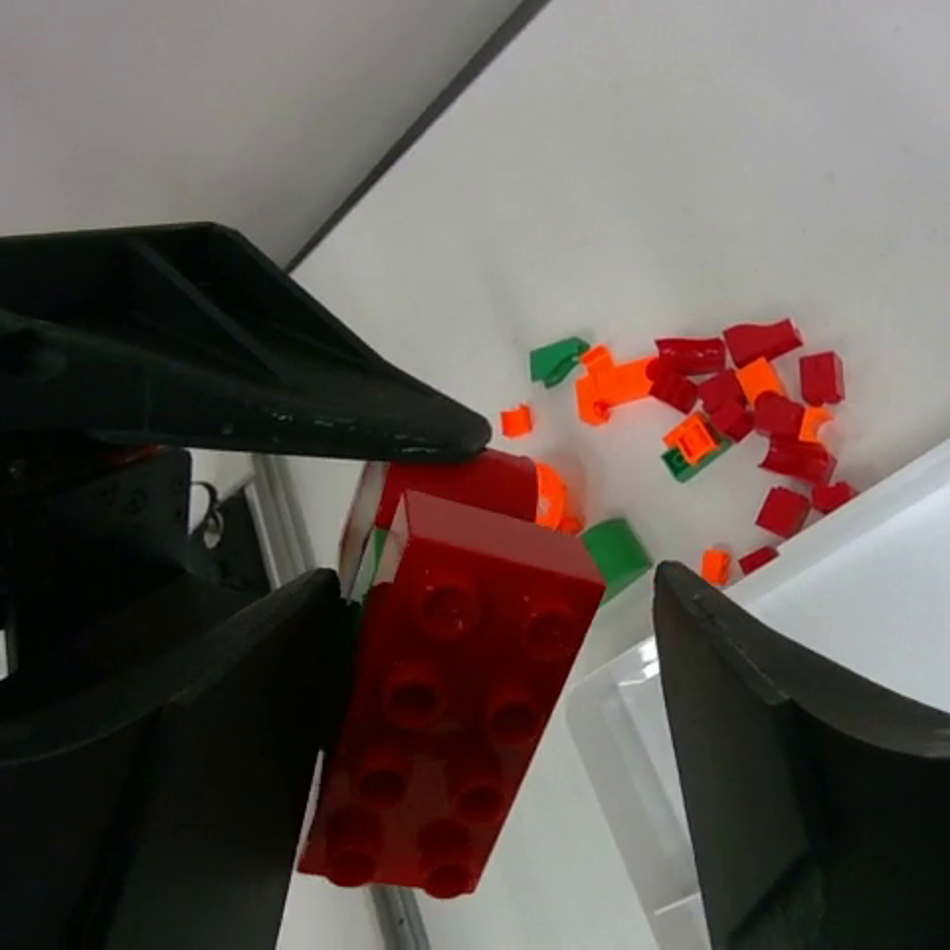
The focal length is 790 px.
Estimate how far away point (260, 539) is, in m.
0.58
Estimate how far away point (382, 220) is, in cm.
57.6
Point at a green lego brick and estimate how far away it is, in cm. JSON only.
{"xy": [614, 549], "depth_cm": 40.1}
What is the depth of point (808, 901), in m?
0.07
